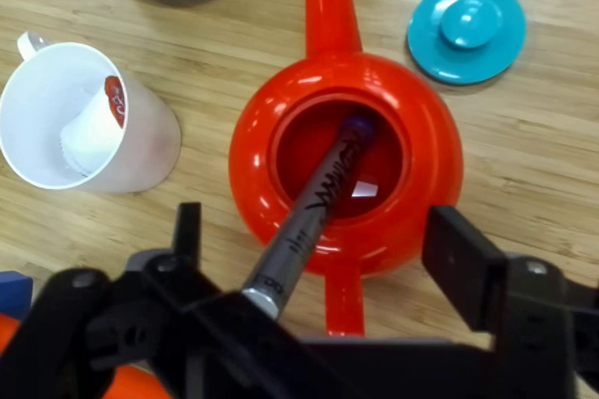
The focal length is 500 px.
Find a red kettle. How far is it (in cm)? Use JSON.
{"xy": [434, 142], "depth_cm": 19.9}
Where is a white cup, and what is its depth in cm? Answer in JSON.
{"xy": [90, 136], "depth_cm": 27.2}
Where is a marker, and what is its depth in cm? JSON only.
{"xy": [306, 219], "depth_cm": 18.0}
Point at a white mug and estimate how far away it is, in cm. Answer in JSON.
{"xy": [145, 147], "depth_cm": 26.1}
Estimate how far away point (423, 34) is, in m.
0.271
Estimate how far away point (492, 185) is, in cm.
26.2
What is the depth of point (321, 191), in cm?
19.5
